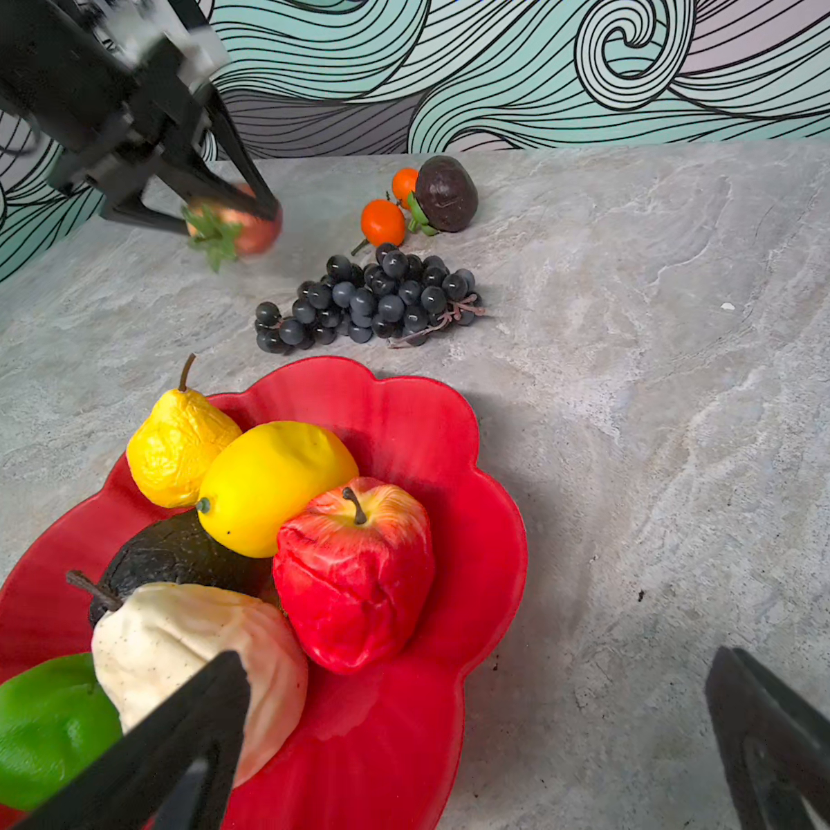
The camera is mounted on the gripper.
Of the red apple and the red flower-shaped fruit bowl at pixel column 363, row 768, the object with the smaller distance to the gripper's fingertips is the red apple.
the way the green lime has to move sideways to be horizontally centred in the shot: right.
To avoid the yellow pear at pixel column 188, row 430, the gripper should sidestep right.
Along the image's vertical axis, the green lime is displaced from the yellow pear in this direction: down.
